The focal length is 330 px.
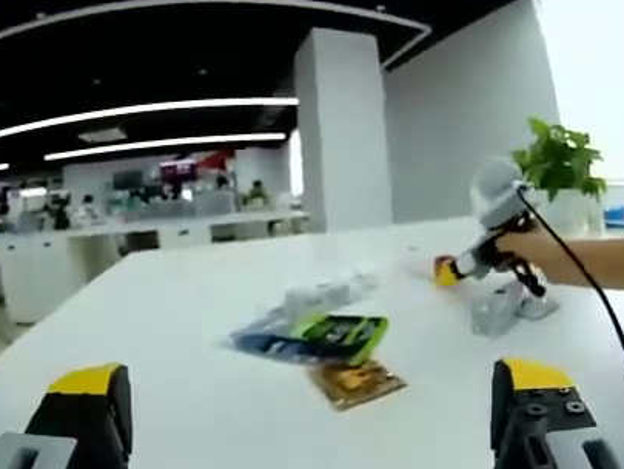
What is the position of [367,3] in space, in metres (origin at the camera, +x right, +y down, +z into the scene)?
(0.540, -2.161, 2.491)

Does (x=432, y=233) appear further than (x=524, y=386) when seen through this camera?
Yes

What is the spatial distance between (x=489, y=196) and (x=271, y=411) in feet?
1.080

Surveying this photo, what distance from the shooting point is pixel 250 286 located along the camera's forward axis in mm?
563

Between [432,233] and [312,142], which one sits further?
[312,142]

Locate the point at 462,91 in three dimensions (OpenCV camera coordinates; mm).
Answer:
(1522, -1402, 2790)

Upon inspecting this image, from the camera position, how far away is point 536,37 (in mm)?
1803

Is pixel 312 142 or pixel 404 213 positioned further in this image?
pixel 404 213

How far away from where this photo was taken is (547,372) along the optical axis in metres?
0.084

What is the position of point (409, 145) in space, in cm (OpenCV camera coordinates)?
(120.6, -108.3, 381.0)

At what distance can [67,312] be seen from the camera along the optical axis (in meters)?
0.409

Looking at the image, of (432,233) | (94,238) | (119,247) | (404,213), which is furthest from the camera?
(404,213)

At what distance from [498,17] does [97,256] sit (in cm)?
428.5

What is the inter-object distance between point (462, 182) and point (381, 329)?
10.241 feet

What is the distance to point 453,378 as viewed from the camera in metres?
0.231

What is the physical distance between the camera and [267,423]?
0.658 ft

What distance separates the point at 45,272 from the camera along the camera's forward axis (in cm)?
193.9

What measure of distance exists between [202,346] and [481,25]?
3361 mm

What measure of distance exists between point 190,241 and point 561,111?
3.023 m

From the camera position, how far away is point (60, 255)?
199.5 cm

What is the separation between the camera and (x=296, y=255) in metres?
0.842

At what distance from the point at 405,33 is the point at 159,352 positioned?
3766mm

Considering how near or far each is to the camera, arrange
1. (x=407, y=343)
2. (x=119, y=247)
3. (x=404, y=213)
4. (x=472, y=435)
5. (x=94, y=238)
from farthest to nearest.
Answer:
1. (x=404, y=213)
2. (x=119, y=247)
3. (x=94, y=238)
4. (x=407, y=343)
5. (x=472, y=435)
